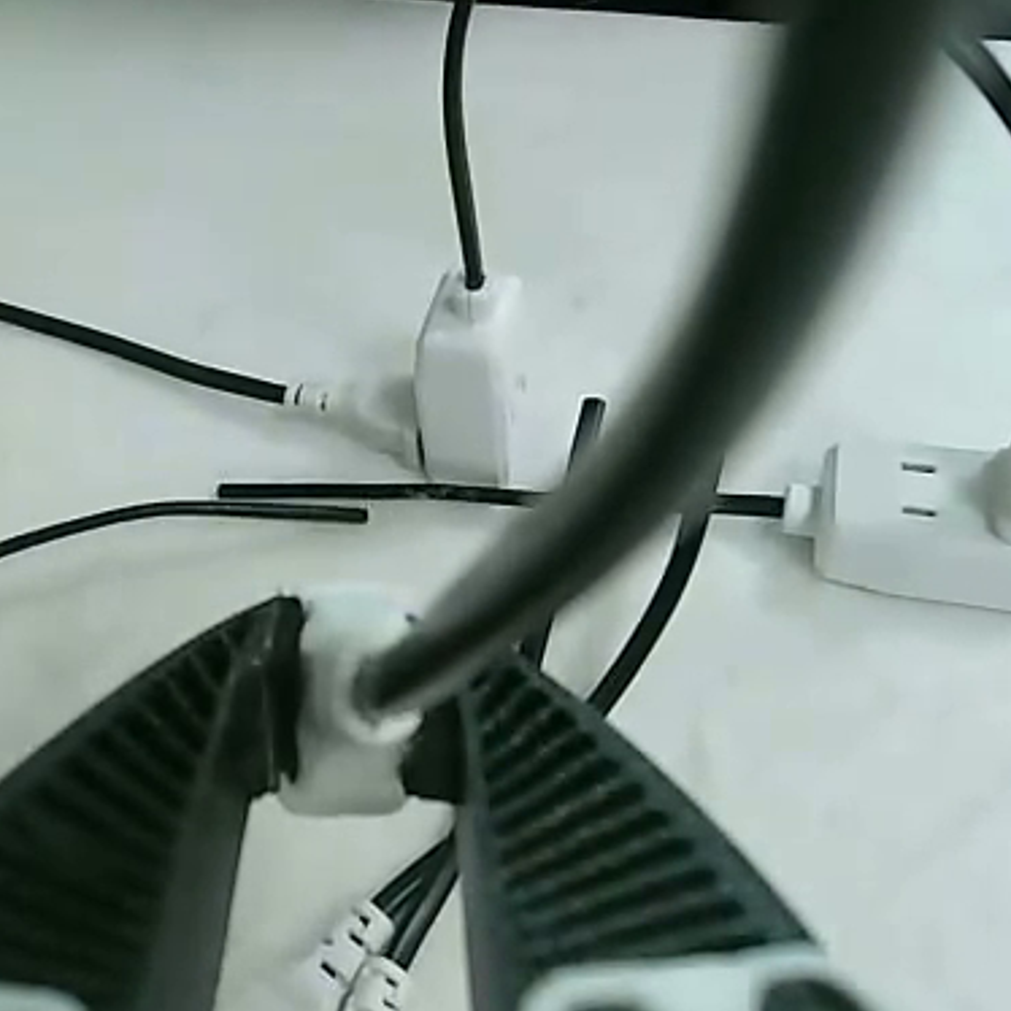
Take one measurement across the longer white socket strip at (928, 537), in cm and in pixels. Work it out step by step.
Physical size: about 3.2 cm
Opposite edges: (920, 597), (941, 450)
Size in pixels = sqrt((941 - 920)^2 + (597 - 450)^2) = 148 px
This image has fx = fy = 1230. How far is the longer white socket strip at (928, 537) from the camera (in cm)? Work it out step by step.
Depth = focal length * physical size / size in pixels = 1230 * 3.2 / 148 = 26.6 cm
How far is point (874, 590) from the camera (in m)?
0.263
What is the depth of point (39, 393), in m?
0.336
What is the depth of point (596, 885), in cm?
9.1
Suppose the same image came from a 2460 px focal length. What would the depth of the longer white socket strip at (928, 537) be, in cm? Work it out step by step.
Depth = focal length * physical size / size in pixels = 2460 * 3.2 / 148 = 53.2 cm
